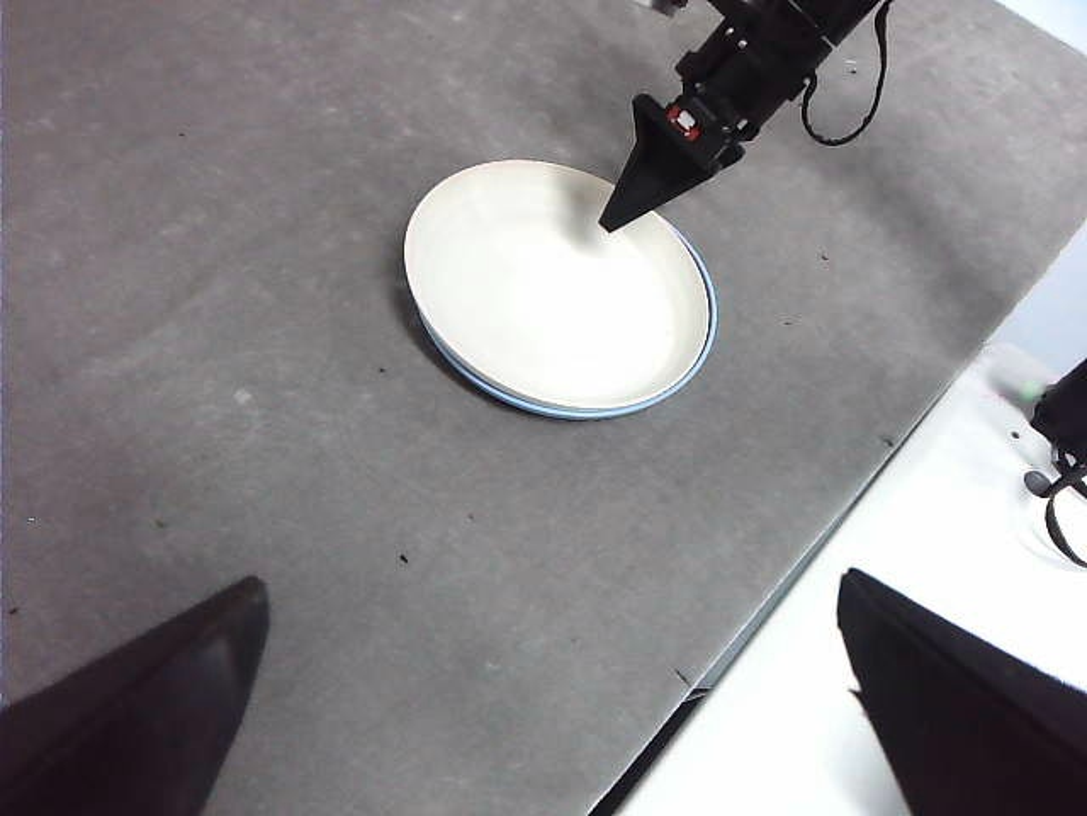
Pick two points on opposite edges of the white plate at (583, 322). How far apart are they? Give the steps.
Actual size ≈ 20.6 cm
Opposite edges: (421, 204), (688, 379)
Apparent size = √((688 - 421)² + (379 - 204)²) = 319 px
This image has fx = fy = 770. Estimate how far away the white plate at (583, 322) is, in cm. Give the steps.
Distance = focal length × actual size / apparent size = 770 × 20.6 / 319 = 49.7 cm
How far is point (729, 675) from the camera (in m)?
0.410
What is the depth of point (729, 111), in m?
0.454
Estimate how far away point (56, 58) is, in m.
0.564
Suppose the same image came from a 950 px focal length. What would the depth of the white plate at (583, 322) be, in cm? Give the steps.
Distance = focal length × actual size / apparent size = 950 × 20.6 / 319 = 61.3 cm
